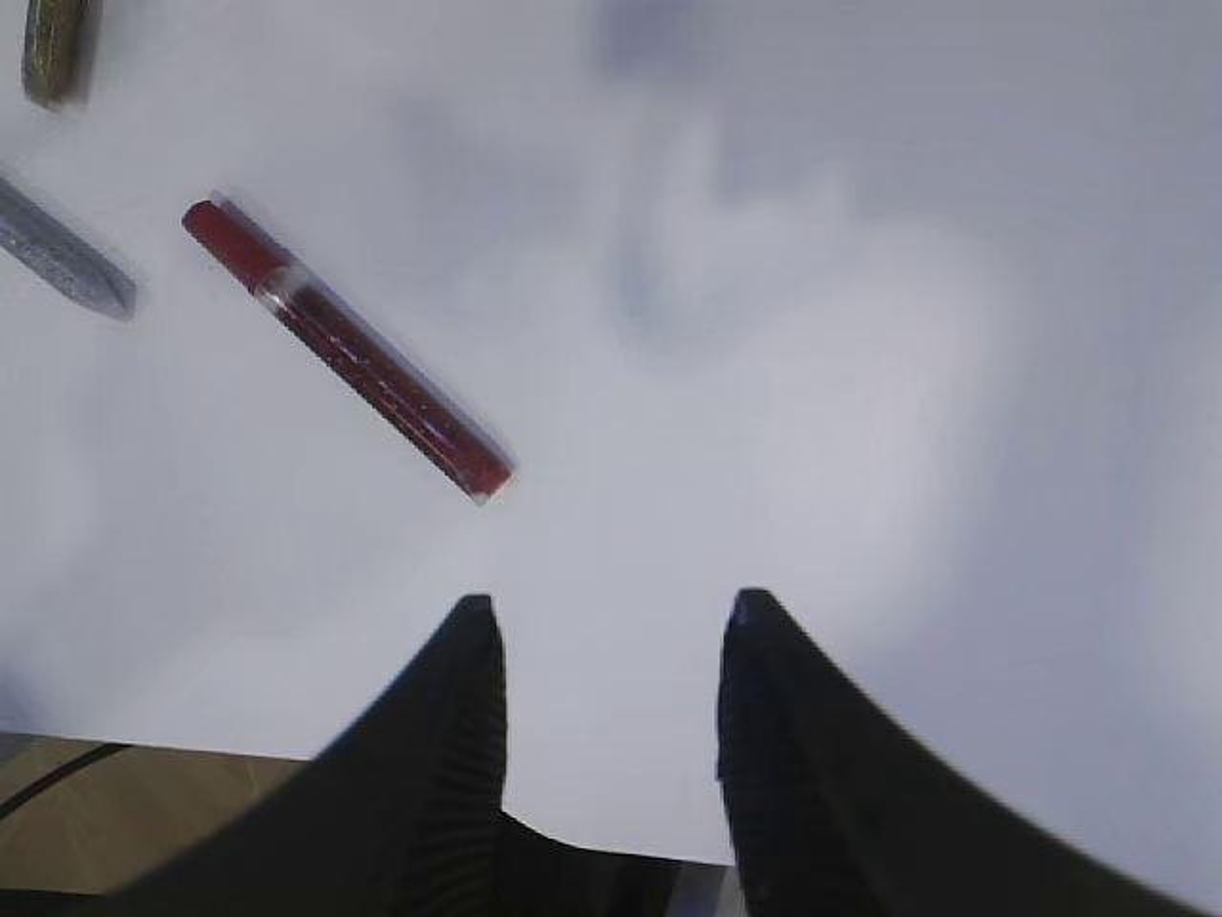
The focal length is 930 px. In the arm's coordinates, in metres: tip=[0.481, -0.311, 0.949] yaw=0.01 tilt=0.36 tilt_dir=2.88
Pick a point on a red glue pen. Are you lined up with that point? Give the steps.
Red glue pen: pixel (354, 356)
Spot straight below the gripper: (783, 343)
Error right in the image: about -0.131 m
Error up in the image: about -0.012 m
Image right, in the arm's axes = (cos(yaw), sin(yaw)) = (cos(0.01), sin(0.01)) = (1.000, 0.010)
Image up, in the arm's axes = (-sin(yaw), cos(yaw)) = (-0.010, 1.000)
Move = error right * image right + error up * image up = -0.131 * (1.000, 0.010) + (-0.012) * (-0.010, 1.000) = (-0.131, -0.013) m
Target = tip + move = (0.481, -0.311) + (-0.131, -0.013) = (0.350, -0.324) m
Distance to move = sqrt((-0.131)^2 + (-0.013)^2) = 0.132 m
Lined up (within 0.02 m)? 0.132 >= 0.02, so no
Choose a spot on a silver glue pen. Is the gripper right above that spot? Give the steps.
Silver glue pen: pixel (60, 258)
Spot straight below the gripper: (783, 343)
Error right in the image: about -0.245 m
Error up in the image: about 0.011 m
Image right, in the arm's axes = (cos(yaw), sin(yaw)) = (cos(0.01), sin(0.01)) = (1.000, 0.010)
Image up, in the arm's axes = (-sin(yaw), cos(yaw)) = (-0.010, 1.000)
Move = error right * image right + error up * image up = -0.245 * (1.000, 0.010) + 0.011 * (-0.010, 1.000) = (-0.245, 0.009) m
Target = tip + move = (0.481, -0.311) + (-0.245, 0.009) = (0.236, -0.302) m
Distance to move = sqrt((-0.245)^2 + 0.009^2) = 0.245 m
Lined up (within 0.02 m)? 0.245 >= 0.02, so no
